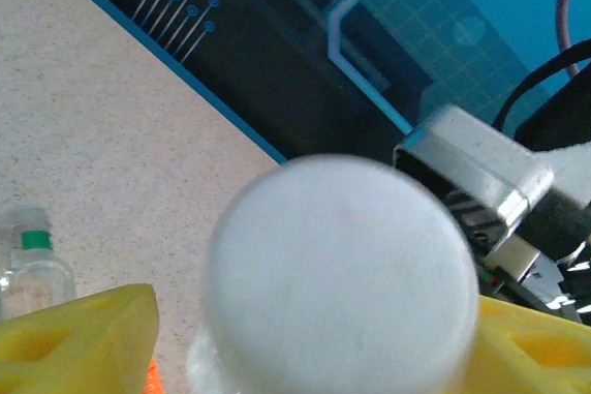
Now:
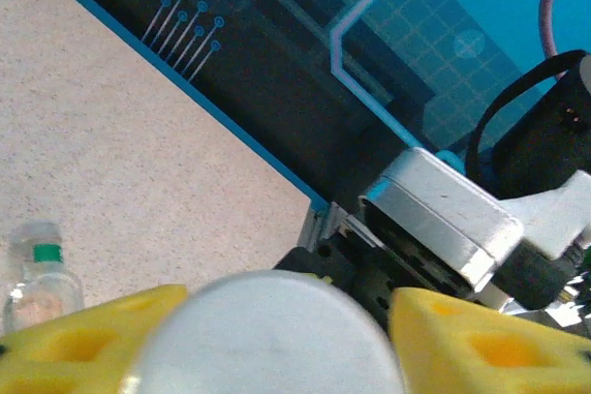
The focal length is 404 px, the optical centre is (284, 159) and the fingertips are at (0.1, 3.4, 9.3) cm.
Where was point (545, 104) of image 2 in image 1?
[575, 85]
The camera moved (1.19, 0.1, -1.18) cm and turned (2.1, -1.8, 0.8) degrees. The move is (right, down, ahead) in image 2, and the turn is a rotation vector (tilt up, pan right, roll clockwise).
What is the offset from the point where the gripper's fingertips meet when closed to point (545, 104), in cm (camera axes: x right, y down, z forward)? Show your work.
Match in image 1: (575, 85)
Lens distortion: small
Without the rotation = (575, 85) rotated by (-2.1, 1.8, -0.8) degrees = (592, 94)
Parallax in x = 592 - 545 = 47 px
Pixels from centre = 592 - 284 = 308 px
Depth = (focal length * move right - pixels from centre * move ahead) / parallax = (404 * 1.19 - 308 * (-1.18)) / 47 = (480.76 - (-363.44)) / 47 = 844.2 / 47 = 18.0 cm
Right of the camera ~ 11.8 cm
Down from the camera ~ -2.5 cm
Offset = (right, down, depth) - fingertips = (11.8, -2.5, 18.0) - (0.1, 3.4, 9.3) = (11.7, -5.9, 8.7) cm
Between the fingers? no
